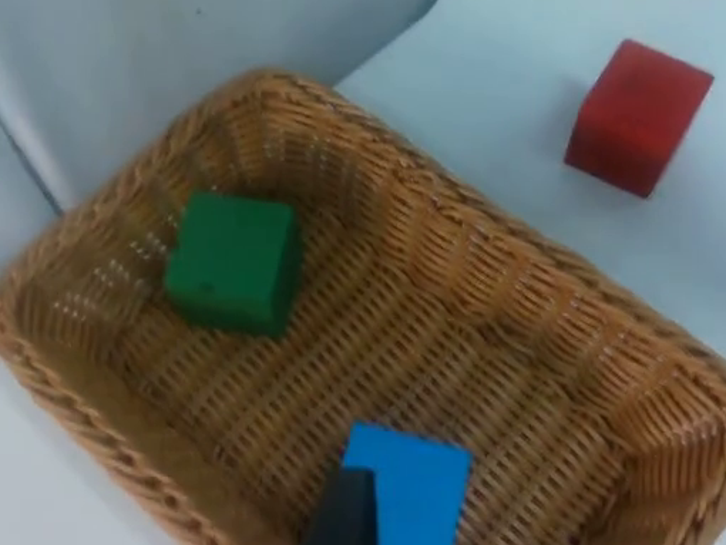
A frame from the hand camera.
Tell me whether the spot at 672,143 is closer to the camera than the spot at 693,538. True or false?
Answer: False
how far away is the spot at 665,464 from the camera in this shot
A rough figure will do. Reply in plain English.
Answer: The range from the camera to the spot at 665,464 is 37 centimeters.
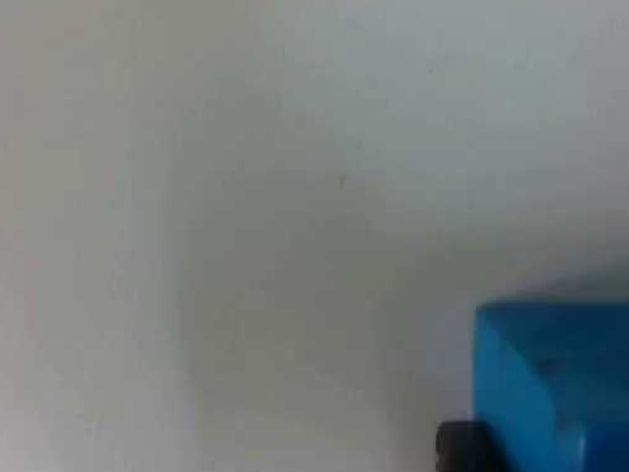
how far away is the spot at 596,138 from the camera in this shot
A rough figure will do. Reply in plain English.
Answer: The range from the camera to the spot at 596,138 is 12 centimeters.
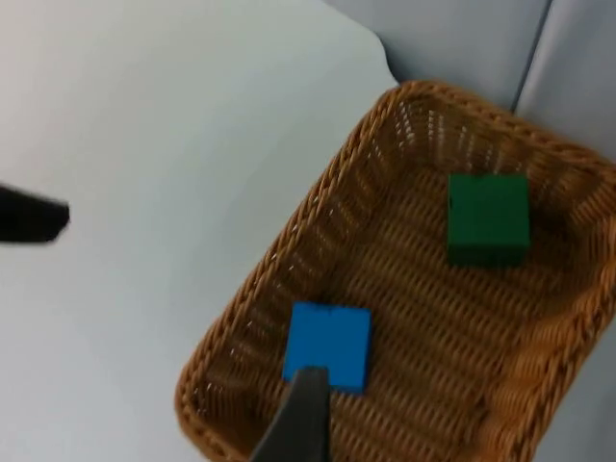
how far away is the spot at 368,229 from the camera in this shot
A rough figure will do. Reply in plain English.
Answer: The range from the camera to the spot at 368,229 is 44 centimeters.
